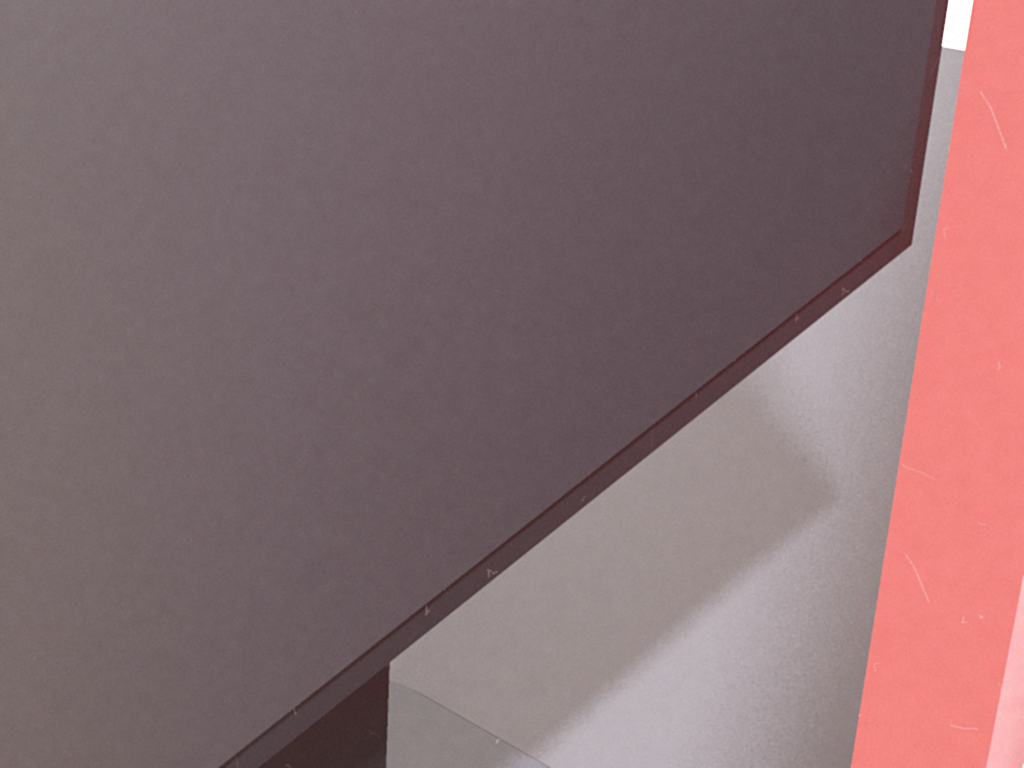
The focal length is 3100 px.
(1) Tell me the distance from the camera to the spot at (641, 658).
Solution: approximately 96.0 cm
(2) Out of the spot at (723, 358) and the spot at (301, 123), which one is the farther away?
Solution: the spot at (723, 358)
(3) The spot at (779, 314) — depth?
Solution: approximately 87.5 cm
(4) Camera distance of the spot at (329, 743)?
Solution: approximately 78.4 cm
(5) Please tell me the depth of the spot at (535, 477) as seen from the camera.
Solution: approximately 79.4 cm
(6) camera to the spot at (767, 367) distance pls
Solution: approximately 108.5 cm
